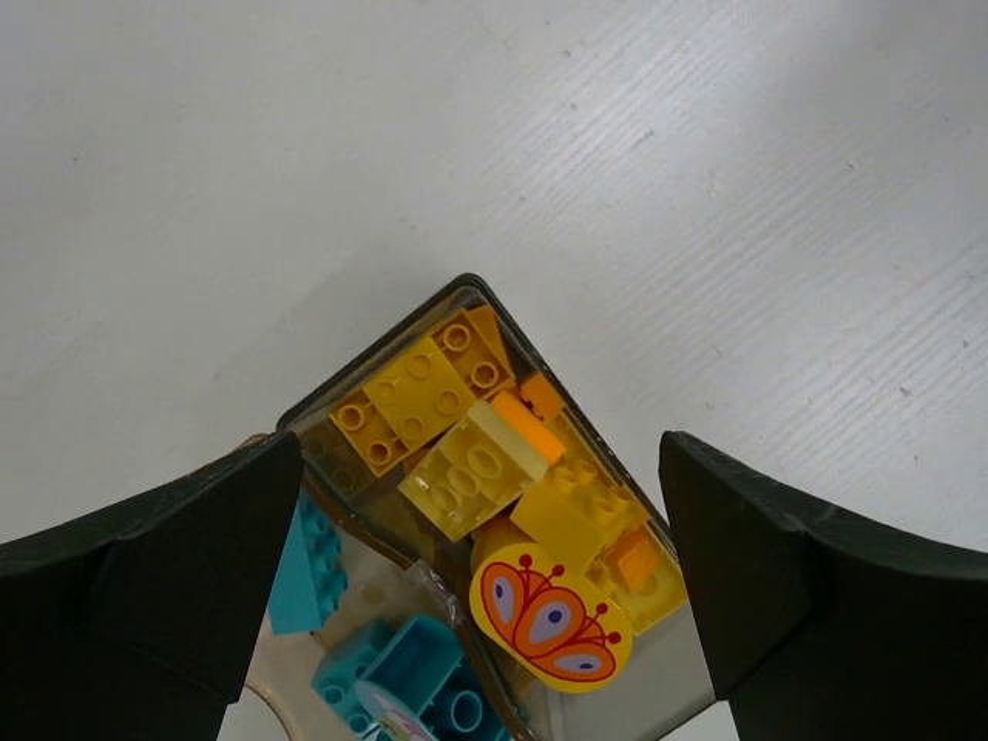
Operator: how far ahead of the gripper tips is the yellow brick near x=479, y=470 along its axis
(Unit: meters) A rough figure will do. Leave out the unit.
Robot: 0.02
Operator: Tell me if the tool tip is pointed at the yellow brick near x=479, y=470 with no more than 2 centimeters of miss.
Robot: No
